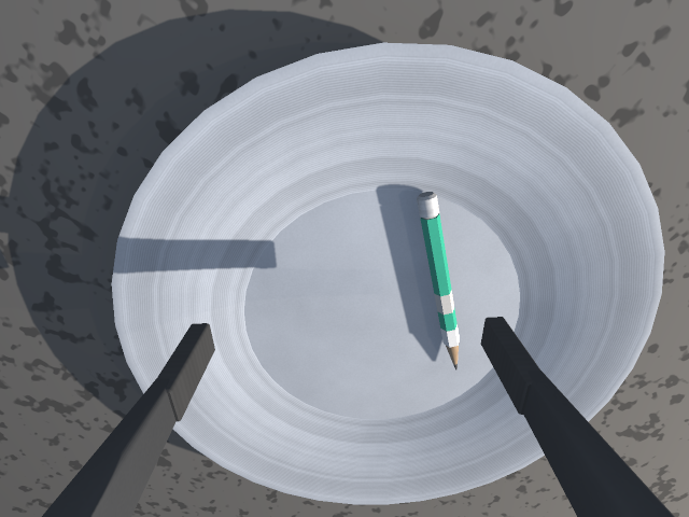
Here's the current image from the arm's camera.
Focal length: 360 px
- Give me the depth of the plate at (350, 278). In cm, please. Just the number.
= 15.3
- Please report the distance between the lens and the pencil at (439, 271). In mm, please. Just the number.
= 143
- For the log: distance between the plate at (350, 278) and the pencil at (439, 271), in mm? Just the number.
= 37
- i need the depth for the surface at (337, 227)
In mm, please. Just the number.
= 143
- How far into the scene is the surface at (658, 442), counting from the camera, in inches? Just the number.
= 8.2
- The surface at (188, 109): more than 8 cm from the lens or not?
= Yes.
